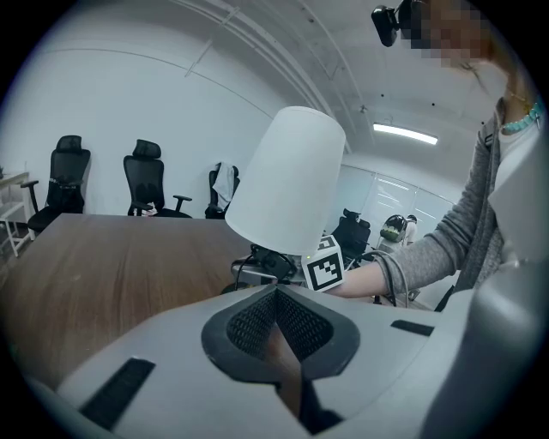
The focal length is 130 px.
| true width of the shade @ (283,200) | 11.3 centimetres |
